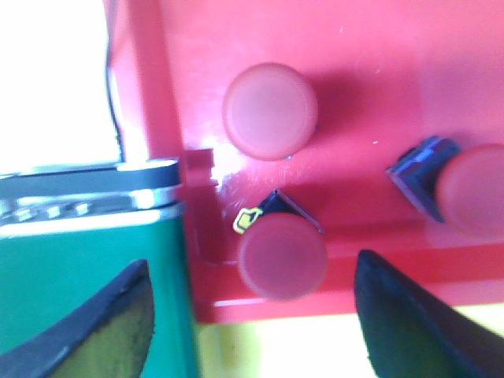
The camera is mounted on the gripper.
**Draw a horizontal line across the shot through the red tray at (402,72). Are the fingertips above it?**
no

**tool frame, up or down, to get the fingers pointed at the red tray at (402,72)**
up

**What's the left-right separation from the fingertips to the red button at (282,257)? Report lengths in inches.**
0.4 inches to the right

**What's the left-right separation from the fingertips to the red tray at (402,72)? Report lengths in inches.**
3.2 inches to the right

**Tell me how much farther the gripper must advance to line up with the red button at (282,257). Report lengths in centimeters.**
4.2 centimeters

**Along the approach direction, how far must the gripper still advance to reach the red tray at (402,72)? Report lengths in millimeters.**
127 millimeters

